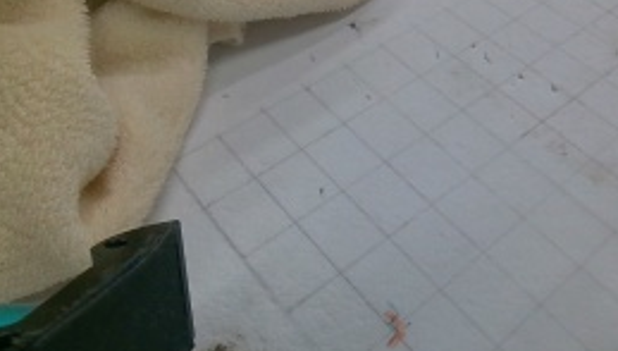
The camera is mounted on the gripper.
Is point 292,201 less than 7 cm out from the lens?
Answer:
No
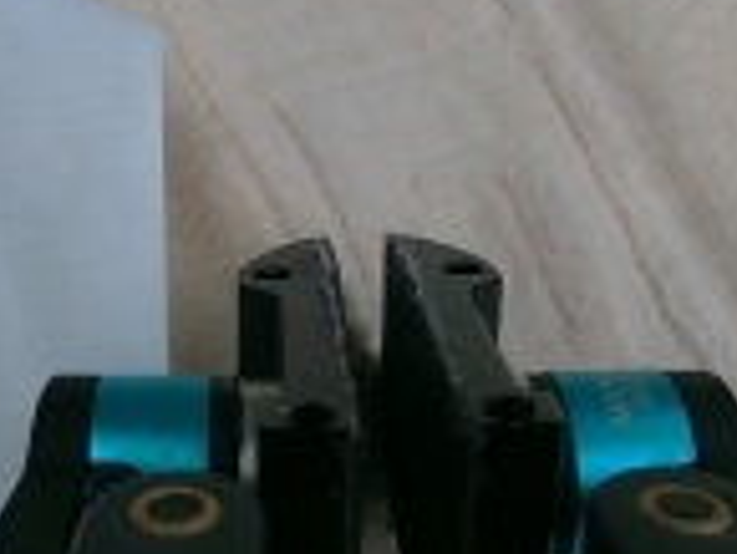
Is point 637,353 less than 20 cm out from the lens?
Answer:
Yes
